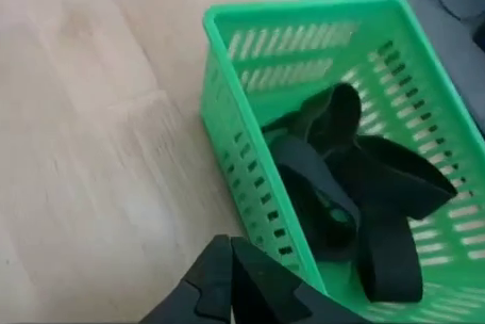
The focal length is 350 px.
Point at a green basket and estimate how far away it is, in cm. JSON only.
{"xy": [295, 46], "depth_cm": 17.3}
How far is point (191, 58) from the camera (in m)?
0.19
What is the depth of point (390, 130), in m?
0.19
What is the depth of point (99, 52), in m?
0.18
